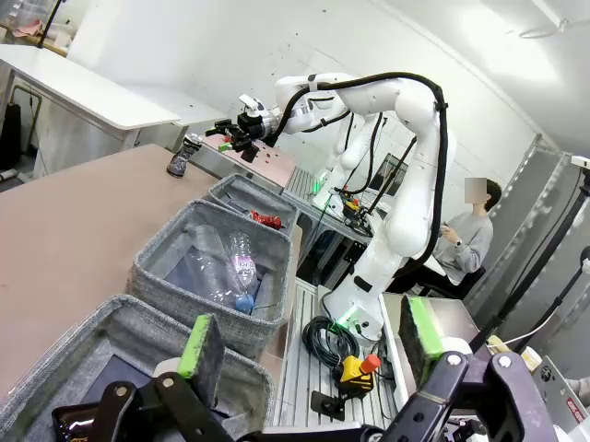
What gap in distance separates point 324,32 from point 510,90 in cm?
212.0

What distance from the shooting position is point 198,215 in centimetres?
66.1

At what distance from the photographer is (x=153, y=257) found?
49.4 centimetres

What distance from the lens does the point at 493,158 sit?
3.341 meters

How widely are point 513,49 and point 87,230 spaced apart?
10.841 ft

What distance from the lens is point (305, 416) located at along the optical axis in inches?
23.64

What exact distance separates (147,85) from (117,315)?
2577 mm

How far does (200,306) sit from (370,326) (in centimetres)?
67.7

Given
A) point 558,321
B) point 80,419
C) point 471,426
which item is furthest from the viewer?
point 558,321

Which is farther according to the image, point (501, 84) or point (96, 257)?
point (501, 84)

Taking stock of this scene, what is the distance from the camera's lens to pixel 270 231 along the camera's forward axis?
2.200 feet

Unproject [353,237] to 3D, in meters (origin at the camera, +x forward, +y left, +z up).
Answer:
(2.070, -0.365, -0.069)

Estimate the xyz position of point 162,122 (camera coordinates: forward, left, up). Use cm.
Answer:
(141.5, 61.3, 47.8)

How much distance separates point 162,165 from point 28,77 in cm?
84.3

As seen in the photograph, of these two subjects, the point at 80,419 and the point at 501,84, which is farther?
the point at 501,84

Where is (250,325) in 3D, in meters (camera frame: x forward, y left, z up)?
(0.417, 0.058, -0.129)

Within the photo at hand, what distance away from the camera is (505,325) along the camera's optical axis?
2517 millimetres

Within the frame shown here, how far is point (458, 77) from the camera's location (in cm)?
305.8

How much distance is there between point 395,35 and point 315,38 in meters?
0.836

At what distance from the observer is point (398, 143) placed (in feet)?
11.118

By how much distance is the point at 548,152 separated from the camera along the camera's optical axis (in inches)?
117.94

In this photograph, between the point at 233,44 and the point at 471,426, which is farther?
the point at 233,44

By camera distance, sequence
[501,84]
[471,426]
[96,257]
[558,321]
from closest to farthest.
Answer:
[96,257], [471,426], [558,321], [501,84]
